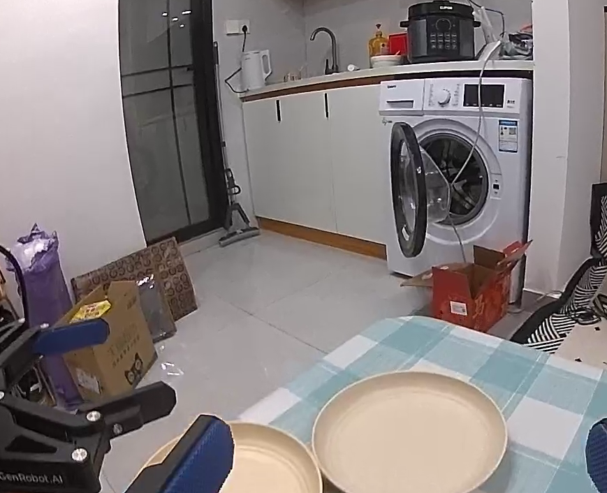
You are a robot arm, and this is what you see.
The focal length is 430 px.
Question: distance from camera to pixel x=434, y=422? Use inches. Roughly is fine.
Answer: Roughly 16 in.

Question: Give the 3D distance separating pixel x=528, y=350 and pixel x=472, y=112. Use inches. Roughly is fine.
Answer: I get 42 in.

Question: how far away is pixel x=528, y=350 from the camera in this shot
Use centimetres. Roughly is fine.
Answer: Close to 51 cm.

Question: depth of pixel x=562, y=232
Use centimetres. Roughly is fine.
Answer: 126 cm.

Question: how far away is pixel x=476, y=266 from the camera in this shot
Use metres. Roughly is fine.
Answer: It's about 1.48 m away.

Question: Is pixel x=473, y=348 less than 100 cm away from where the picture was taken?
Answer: yes

